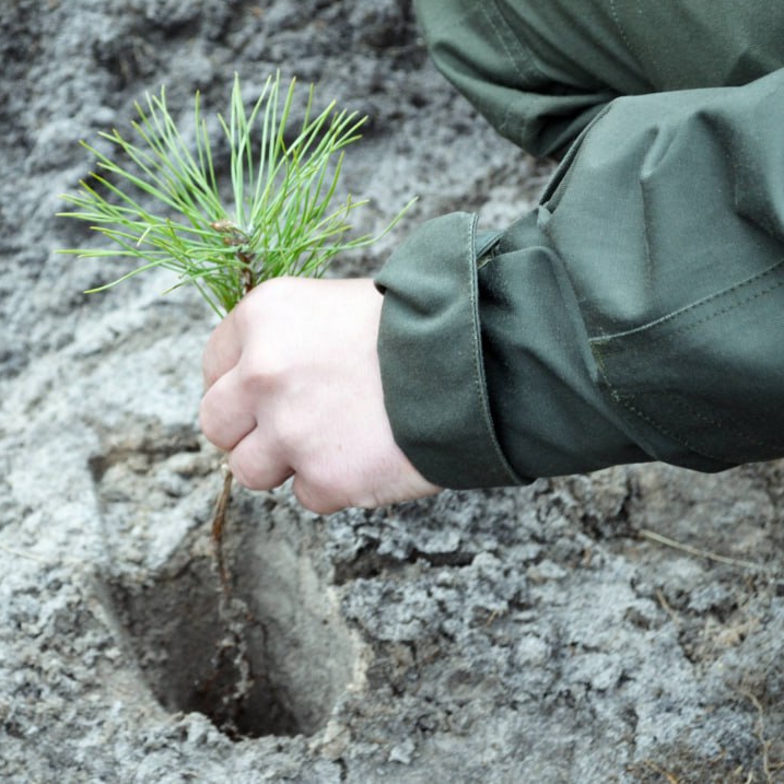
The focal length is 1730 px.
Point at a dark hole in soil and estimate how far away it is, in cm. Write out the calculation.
Position in the image: (242, 630)
Edges: (161, 571), (335, 703)
Size in pixels = √((335 − 161)² + (703 − 571)²) = 218 px
Actual size ≈ 9.0 cm
Distance = focal length × actual size ÷ size in pixels = 1730 × 9.0 ÷ 218 = 71.4 cm
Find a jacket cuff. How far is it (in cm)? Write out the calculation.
Position in the image: (437, 358)
Edges: (421, 225), (455, 486)
Size in pixels = √((455 − 421)² + (486 − 225)²) = 263 px
Actual size ≈ 8.4 cm
Distance = focal length × actual size ÷ size in pixels = 1730 × 8.4 ÷ 263 = 55.3 cm
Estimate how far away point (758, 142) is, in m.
0.508
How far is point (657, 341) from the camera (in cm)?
51.7
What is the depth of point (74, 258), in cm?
80.4
